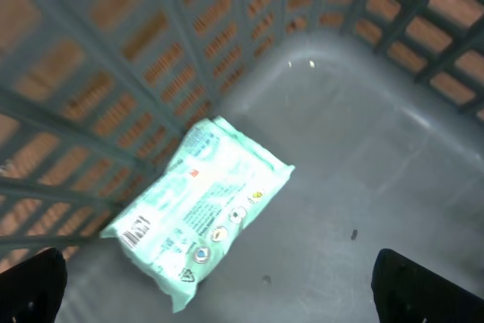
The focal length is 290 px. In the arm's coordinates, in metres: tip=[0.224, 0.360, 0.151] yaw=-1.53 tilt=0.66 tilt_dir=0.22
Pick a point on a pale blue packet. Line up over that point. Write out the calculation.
Pale blue packet: at (180, 224)
Where the gripper would land: (235, 240)
Offset right in the image ≈ -0.040 m
Offset up in the image ≈ 0.011 m
Image right, in the arm's axes = (cos(yaw), sin(yaw)) = (cos(-1.53), sin(-1.53)) = (0.041, -0.999)
Image up, in the arm's axes = (-sin(yaw), cos(yaw)) = (0.999, 0.041)
Move = offset right * image right + offset up * image up = -0.040 * (0.041, -0.999) + 0.011 * (0.999, 0.041) = (0.009, 0.040) m
Goal = tip + move = (0.224, 0.360) + (0.009, 0.040) = (0.233, 0.400) m
Length of the move = sqrt(0.009^2 + 0.040^2) = 0.041 m
Already lined up (within 0.02 m)? 0.041 >= 0.02, so no
